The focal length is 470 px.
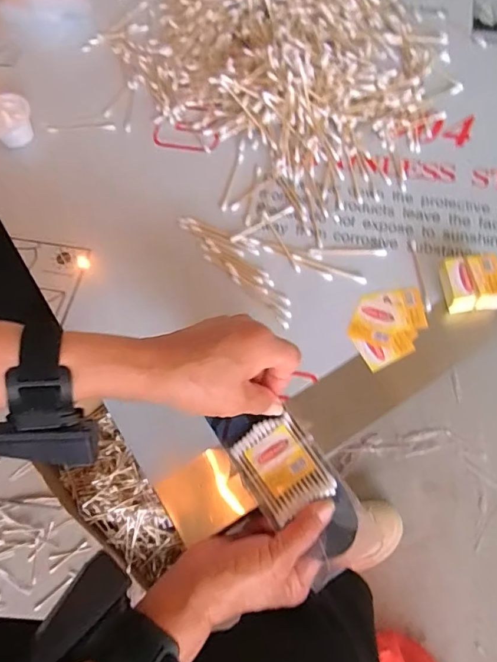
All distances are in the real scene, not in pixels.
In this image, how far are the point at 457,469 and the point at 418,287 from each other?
500 mm

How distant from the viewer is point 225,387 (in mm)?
310

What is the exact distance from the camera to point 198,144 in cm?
51.4

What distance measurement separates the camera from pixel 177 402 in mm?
307

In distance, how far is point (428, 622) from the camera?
27.32 inches

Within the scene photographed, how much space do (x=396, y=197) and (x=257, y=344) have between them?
0.822 feet

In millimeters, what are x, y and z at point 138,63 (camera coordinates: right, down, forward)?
(-123, -299, 558)

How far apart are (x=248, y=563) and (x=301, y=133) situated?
0.40 meters

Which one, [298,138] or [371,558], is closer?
[298,138]

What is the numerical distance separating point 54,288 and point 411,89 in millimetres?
415

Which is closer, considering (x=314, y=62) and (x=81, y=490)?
(x=314, y=62)

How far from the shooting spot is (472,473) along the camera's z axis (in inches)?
30.84

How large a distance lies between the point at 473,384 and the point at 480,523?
0.787 ft

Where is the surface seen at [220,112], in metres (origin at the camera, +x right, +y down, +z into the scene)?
(-0.029, -0.230, 0.518)

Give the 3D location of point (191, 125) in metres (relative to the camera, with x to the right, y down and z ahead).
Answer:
(-0.060, -0.218, 0.522)

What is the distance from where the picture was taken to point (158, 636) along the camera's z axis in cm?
27.5

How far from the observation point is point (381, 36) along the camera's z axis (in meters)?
0.55

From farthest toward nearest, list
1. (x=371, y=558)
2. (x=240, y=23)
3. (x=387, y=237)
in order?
(x=371, y=558) → (x=240, y=23) → (x=387, y=237)

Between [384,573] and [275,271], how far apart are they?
0.56m

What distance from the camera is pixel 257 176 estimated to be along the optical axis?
485 millimetres

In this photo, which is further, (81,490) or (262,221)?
(81,490)

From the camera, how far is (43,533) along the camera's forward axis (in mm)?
785

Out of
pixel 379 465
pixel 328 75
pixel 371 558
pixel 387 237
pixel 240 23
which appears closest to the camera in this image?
pixel 387 237
